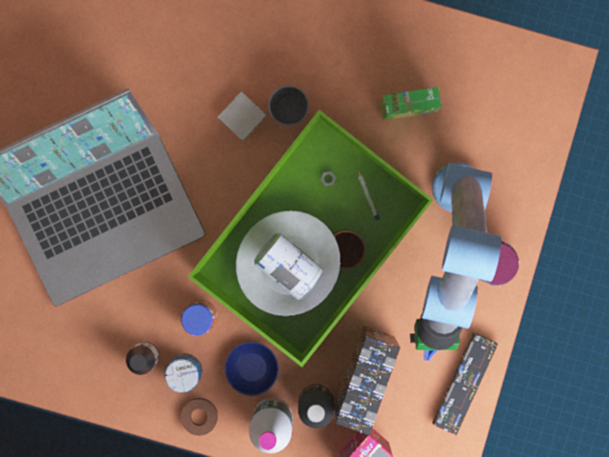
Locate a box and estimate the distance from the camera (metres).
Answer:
[242,116], 3.091 metres

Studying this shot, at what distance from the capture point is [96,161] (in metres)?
3.109

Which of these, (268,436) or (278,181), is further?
(278,181)

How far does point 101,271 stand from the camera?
10.239 ft

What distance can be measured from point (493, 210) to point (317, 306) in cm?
37.7

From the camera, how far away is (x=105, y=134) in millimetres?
3033

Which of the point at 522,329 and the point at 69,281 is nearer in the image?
the point at 69,281

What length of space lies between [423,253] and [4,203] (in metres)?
0.794

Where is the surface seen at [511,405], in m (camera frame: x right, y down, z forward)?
(0.480, 0.410, 3.845)

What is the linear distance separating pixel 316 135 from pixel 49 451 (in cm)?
88.8

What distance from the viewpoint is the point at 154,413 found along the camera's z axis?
3.138 metres

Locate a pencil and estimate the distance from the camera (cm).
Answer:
[368, 196], 311.4 cm

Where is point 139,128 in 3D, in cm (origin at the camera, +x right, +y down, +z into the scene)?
(-30.5, -18.6, 306.3)

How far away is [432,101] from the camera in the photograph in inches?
115.59

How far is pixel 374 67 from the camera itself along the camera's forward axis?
3.120m

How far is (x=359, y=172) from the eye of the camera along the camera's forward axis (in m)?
3.115

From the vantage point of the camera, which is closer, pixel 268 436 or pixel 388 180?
pixel 268 436

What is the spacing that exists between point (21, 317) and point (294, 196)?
0.566m

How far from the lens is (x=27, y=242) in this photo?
3121mm
